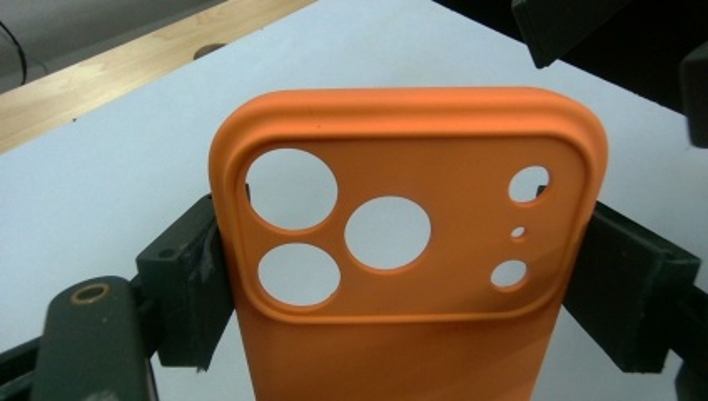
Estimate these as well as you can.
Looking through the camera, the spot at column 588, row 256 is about 2.8 inches away.
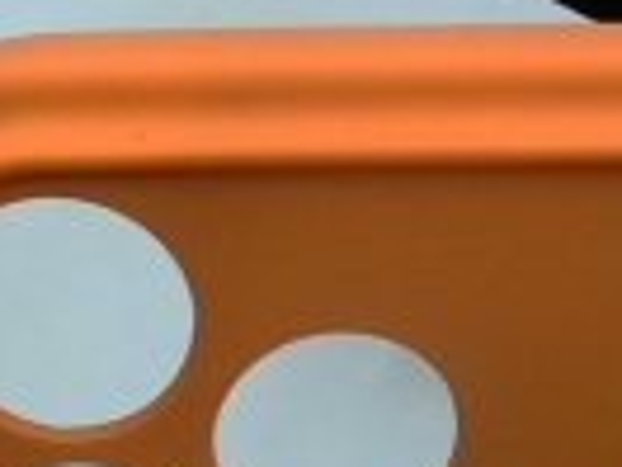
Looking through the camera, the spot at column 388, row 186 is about 2.3 inches away.
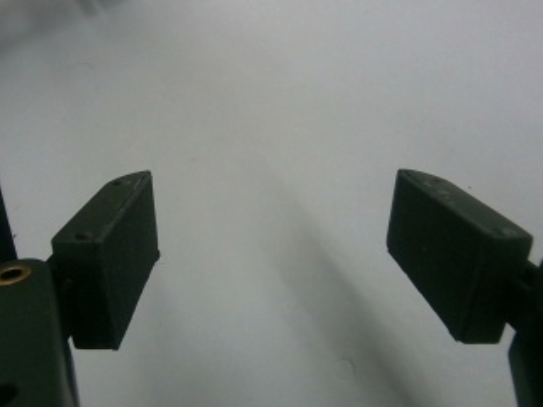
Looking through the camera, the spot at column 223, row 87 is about 8.7 inches away.
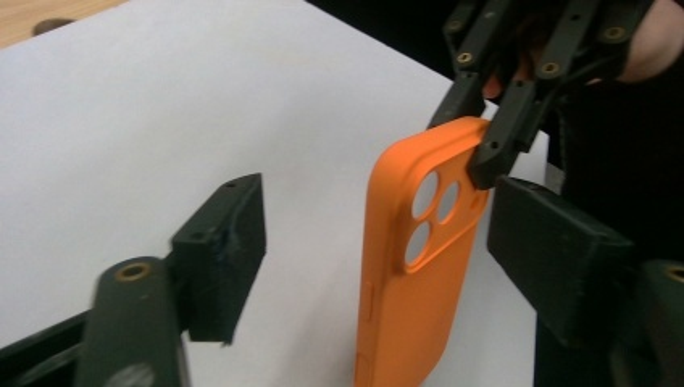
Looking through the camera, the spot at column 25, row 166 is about 9.5 inches away.
